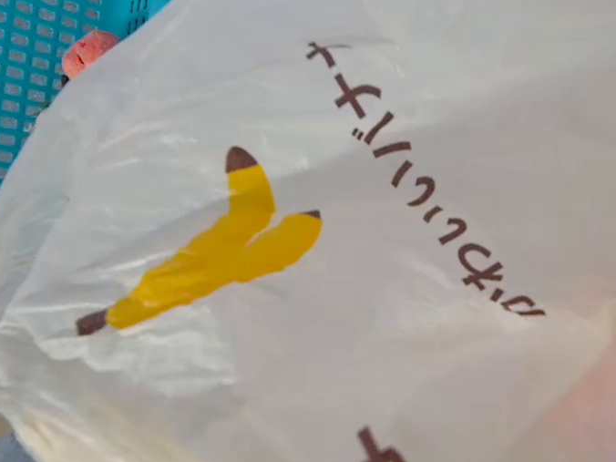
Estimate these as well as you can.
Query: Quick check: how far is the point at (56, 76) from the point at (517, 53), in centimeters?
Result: It comes to 40.1 centimeters.
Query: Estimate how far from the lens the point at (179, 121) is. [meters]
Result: Its depth is about 0.152 meters.
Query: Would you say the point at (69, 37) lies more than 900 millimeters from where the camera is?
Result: No
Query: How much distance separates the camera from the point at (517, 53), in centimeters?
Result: It's about 14.6 centimeters away.
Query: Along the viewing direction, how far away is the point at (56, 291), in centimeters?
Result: Looks like 13.3 centimeters.
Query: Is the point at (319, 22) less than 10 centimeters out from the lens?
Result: No
